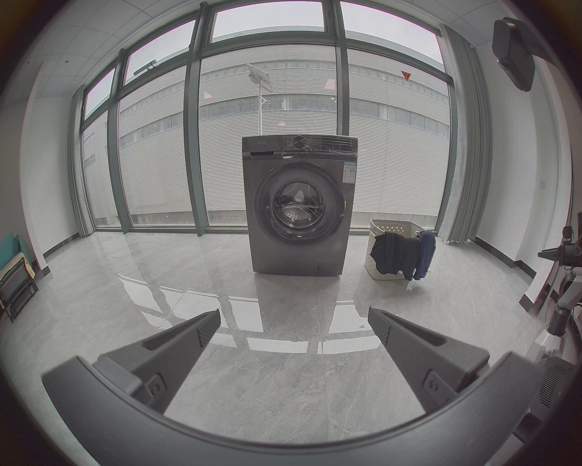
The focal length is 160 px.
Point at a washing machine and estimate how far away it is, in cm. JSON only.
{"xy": [300, 178], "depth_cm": 77.6}
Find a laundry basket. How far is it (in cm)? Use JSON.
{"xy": [403, 227], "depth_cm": 102.0}
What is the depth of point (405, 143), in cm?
129.9
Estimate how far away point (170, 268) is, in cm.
105.3
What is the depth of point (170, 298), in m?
0.776
